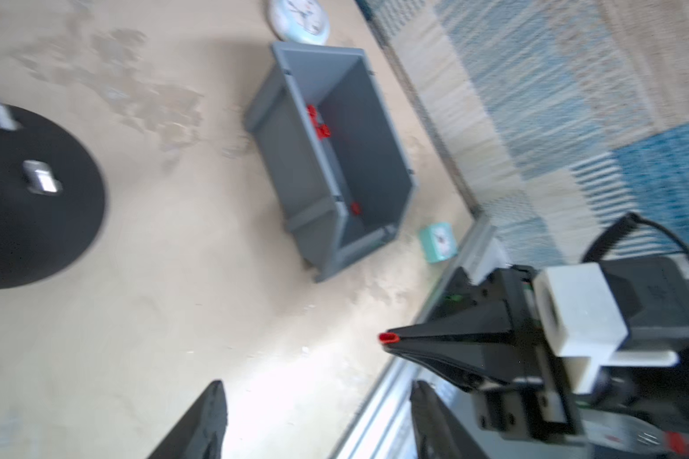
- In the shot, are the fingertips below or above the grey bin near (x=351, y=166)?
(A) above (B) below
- B
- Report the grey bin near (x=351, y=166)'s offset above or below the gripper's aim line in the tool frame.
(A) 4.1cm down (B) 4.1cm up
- A
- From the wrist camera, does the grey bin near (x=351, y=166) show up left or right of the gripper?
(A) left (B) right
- B
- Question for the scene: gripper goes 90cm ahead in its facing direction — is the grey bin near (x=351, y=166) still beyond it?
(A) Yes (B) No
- B
